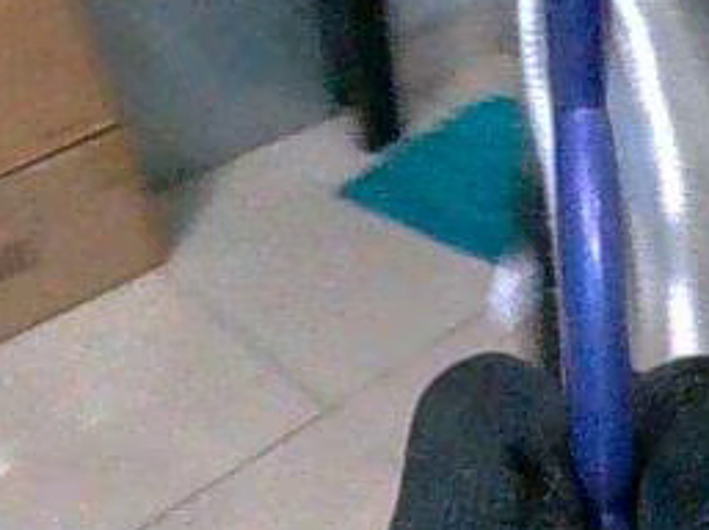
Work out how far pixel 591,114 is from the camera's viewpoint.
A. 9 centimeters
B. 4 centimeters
A

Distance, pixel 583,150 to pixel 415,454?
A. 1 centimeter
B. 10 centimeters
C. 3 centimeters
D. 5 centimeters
C

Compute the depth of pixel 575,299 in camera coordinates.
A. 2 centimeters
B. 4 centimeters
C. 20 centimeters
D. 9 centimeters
D

